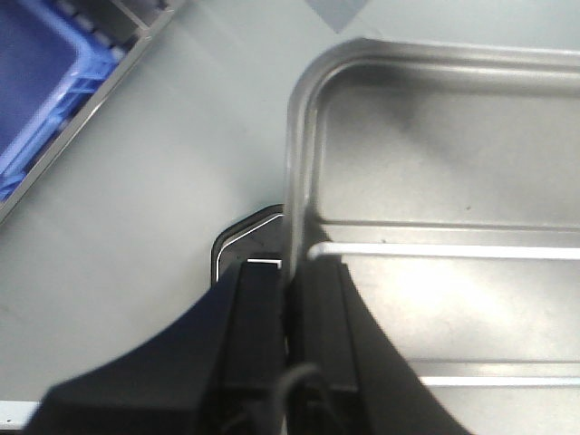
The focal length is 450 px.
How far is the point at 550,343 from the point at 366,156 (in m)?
0.105

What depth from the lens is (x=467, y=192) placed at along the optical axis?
145mm

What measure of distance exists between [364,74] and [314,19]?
2.845 ft

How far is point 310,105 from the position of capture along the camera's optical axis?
124 mm

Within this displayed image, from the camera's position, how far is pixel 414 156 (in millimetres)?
140

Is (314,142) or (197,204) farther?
(197,204)

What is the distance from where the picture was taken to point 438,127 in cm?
13.8

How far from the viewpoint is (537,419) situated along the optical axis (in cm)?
17.3

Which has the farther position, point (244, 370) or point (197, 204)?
point (197, 204)

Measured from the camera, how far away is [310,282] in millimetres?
104

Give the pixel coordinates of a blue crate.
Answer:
(35, 82)

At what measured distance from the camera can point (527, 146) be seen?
141mm

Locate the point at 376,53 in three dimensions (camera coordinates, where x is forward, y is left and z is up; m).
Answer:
(0.119, -0.026, 0.038)

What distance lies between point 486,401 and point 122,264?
37.49 inches

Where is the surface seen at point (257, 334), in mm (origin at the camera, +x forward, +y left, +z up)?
(86, 4, -27)

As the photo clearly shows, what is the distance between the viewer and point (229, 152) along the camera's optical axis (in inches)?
38.25

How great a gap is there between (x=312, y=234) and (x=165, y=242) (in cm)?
91.7

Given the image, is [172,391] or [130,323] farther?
[130,323]
